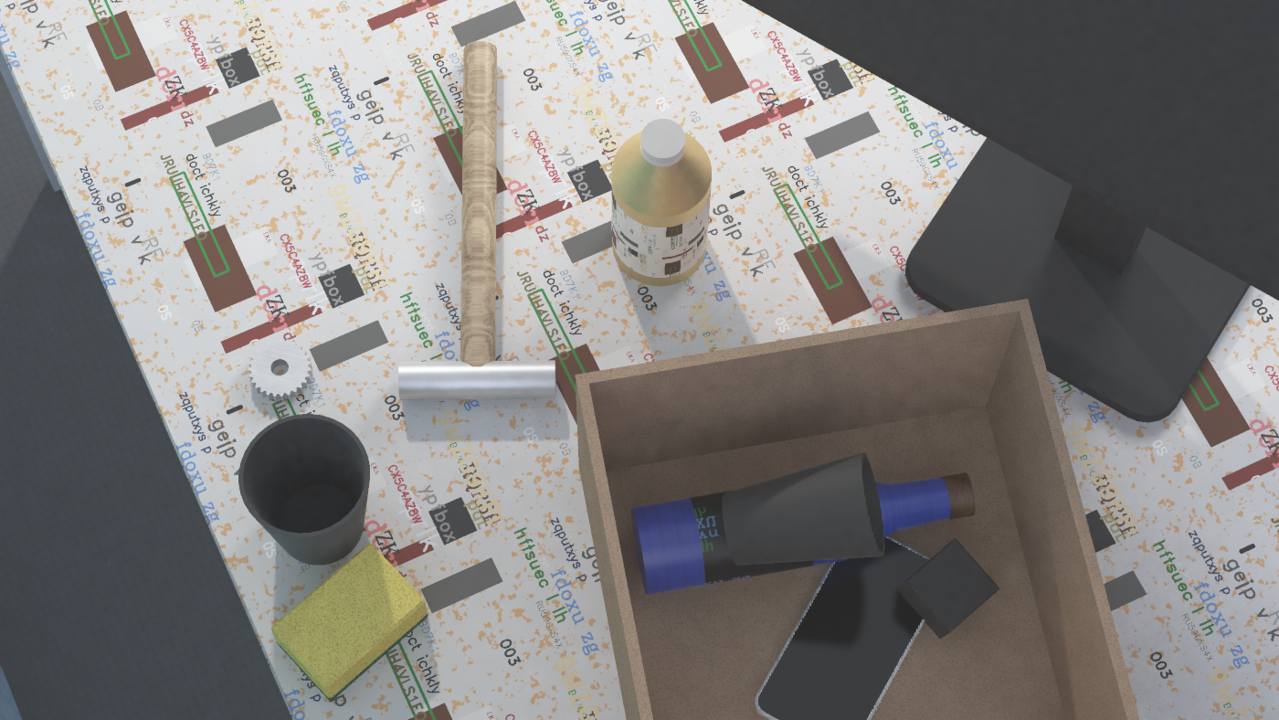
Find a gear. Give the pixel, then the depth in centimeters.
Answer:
(285,381), 183.8 centimeters

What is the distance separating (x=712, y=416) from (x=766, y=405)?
3.7cm

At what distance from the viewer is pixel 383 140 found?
1.926 m

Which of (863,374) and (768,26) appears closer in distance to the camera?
(863,374)

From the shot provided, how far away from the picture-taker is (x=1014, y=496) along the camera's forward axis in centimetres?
179.8

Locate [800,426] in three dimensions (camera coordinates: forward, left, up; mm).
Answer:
(1811, -113, -46)

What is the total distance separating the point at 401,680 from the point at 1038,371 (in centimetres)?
47.8

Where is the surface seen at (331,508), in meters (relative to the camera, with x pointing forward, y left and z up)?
(1.809, 0.215, -0.104)

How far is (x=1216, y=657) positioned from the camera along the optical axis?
177.6 centimetres

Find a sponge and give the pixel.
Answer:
(350, 621)

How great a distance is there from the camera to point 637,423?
1748 mm

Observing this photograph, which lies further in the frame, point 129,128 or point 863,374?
point 129,128

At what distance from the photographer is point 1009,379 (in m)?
1.751

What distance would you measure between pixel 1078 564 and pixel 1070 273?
304 millimetres

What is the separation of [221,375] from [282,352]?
0.047m

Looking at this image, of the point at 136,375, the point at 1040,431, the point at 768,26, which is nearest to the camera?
the point at 1040,431

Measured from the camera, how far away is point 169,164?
1.917 metres

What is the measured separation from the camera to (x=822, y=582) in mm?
1783

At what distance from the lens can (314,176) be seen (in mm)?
1913
